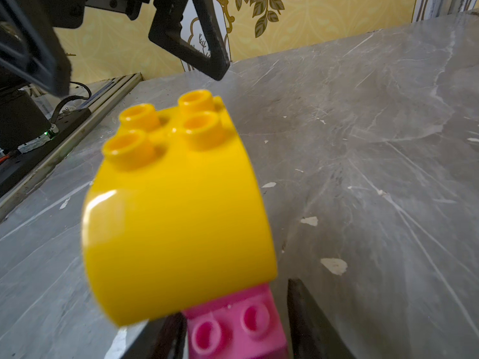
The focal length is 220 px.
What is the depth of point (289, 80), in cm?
30.1
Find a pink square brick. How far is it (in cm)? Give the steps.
Position in the image: (236, 331)
Opposite edges: (188, 333), (280, 320)
Size in the image = sqrt((280 - 188)**2 + (333 - 320)**2) = 93 px
True size ~ 2.7 cm
Depth = focal length * true size / size in the image = 220 * 2.7 / 93 = 6.4 cm
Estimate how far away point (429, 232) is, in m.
0.115
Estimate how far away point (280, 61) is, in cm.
36.3
